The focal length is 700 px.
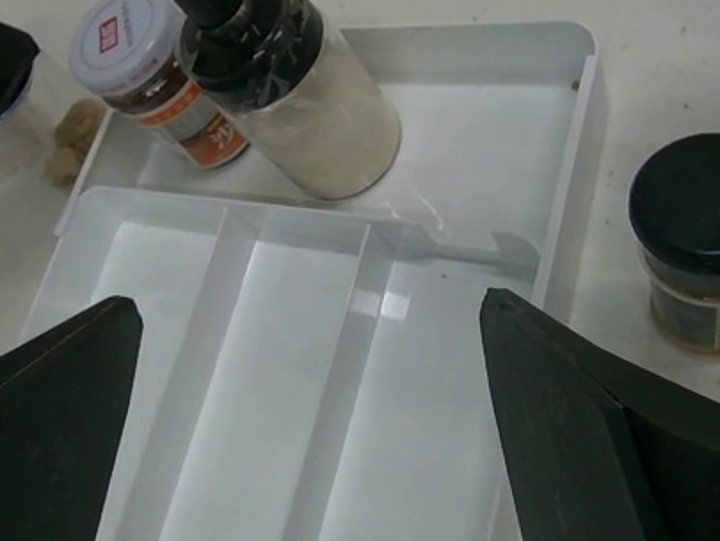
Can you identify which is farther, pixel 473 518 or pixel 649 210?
pixel 473 518

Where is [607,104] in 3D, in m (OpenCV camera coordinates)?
(0.111, -0.075, 0.314)

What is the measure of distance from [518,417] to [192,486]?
0.819 feet

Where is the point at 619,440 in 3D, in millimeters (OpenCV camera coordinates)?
(29, 19, 81)

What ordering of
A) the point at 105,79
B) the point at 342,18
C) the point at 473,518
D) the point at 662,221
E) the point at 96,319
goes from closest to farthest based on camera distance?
the point at 96,319 < the point at 662,221 < the point at 473,518 < the point at 105,79 < the point at 342,18

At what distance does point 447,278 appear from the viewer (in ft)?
1.050

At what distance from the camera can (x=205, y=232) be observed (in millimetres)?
384

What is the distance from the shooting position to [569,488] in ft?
0.326

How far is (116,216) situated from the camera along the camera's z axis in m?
0.407

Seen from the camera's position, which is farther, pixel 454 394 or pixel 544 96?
pixel 544 96

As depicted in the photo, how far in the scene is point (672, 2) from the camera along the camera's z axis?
32.6 cm

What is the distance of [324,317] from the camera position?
338mm

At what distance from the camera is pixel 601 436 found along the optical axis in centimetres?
8.6

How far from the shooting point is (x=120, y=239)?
410 mm

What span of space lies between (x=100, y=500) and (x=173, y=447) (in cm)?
21.9

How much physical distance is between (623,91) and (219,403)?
242 millimetres

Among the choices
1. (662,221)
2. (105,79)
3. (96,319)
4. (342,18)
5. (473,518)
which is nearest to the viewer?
(96,319)

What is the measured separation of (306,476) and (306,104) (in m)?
0.155

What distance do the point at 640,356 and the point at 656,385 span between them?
0.199m

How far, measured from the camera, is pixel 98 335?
0.124 meters

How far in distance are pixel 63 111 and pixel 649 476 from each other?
48.9 cm

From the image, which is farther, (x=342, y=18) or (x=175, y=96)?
(x=342, y=18)

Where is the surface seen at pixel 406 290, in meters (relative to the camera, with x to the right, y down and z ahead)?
(0.021, 0.009, 0.326)
